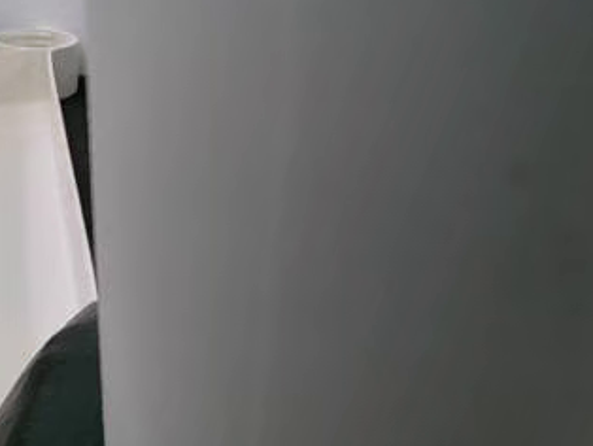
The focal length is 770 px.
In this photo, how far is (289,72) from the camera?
0.161ft

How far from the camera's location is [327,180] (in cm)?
5.0

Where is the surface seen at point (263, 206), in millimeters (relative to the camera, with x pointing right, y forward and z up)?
(-2, 52, 1)

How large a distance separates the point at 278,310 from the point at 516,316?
1.6 centimetres

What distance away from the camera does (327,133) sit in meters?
0.05

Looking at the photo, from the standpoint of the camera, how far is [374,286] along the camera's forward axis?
5.2cm

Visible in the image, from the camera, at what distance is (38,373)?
0.07m

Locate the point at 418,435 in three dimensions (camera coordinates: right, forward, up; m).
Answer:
(0.009, 0.056, -0.015)

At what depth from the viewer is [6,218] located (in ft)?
1.03

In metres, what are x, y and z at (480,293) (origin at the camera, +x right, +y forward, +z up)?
(0.012, 0.051, -0.005)

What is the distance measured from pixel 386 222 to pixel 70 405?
3.3 centimetres

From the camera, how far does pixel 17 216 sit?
1.033ft

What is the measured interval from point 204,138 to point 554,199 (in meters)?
0.02

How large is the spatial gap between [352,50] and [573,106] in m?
0.01

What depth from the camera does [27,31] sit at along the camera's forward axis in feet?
1.85

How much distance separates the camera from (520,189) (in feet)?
0.16
